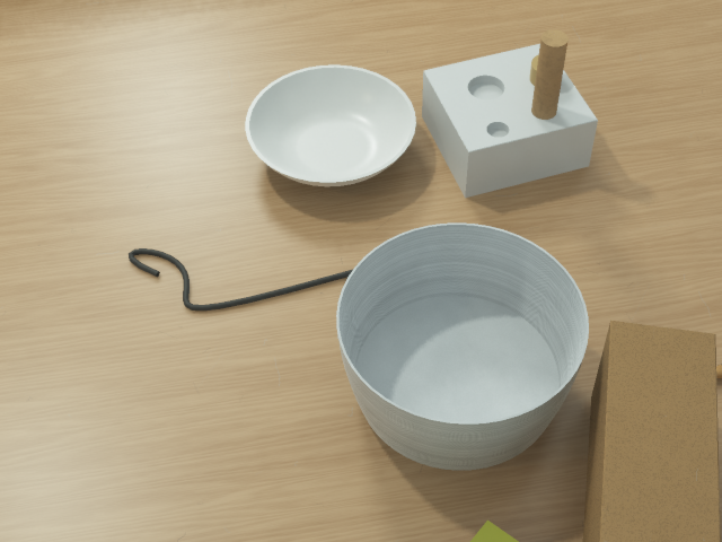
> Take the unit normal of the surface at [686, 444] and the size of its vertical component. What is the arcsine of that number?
About 90 degrees.
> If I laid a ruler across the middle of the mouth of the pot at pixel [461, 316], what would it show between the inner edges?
About 150 mm.
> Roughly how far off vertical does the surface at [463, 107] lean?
About 90 degrees.
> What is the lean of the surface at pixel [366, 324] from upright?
About 12 degrees.
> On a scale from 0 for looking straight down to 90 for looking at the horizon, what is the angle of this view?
About 40 degrees.
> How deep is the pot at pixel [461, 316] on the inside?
About 63 mm.
